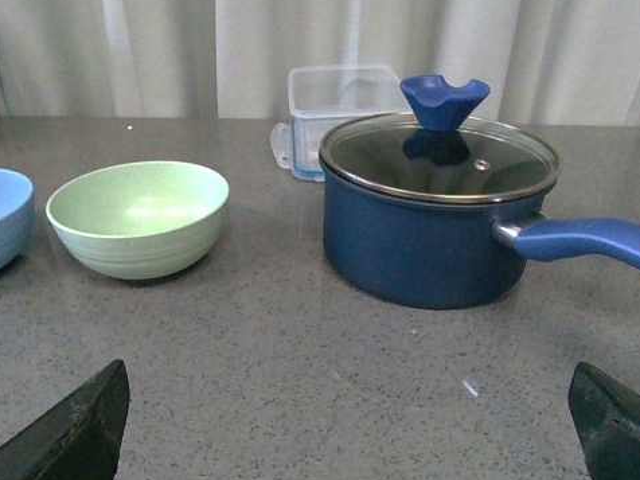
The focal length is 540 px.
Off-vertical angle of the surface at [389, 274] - 3°
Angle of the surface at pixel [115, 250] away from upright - 10°
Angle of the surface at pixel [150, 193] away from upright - 27°
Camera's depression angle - 29°
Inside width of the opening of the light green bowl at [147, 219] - 125 mm
